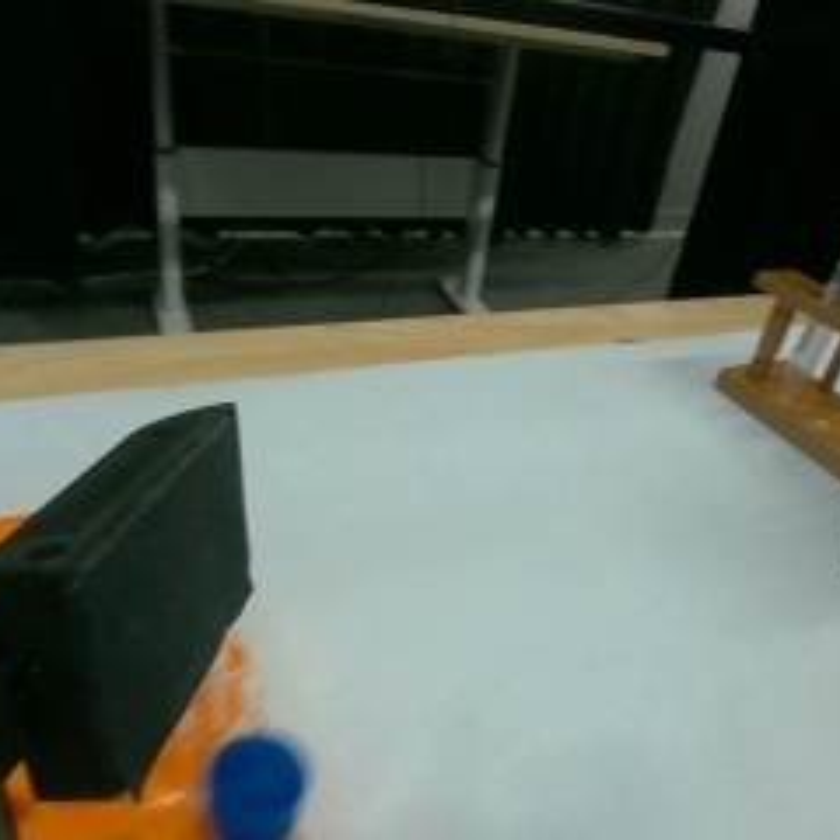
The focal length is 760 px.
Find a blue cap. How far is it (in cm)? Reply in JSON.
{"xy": [253, 764], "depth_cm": 19.2}
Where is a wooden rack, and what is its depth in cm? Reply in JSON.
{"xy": [817, 414], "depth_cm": 48.2}
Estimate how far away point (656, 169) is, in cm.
268.1
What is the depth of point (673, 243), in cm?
285.4
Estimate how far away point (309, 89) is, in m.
1.868
